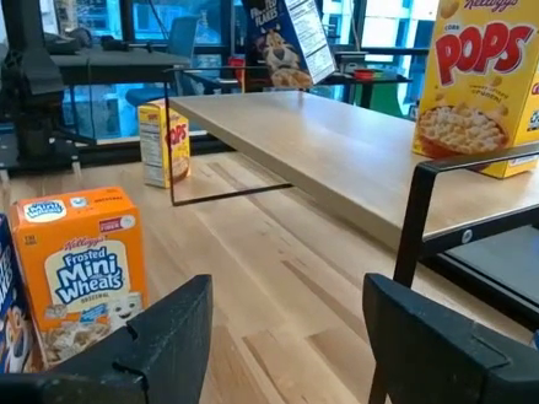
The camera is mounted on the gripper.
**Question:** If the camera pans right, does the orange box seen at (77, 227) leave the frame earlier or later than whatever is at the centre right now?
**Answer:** earlier

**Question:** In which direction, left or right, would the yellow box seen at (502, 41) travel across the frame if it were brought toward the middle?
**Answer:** left

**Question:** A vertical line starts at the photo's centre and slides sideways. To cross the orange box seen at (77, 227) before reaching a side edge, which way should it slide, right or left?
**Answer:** left

